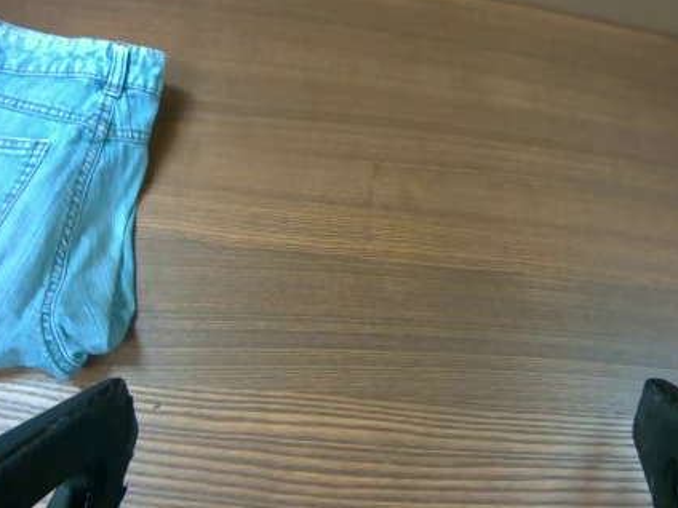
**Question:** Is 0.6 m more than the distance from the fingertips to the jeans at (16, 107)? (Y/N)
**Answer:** Y.

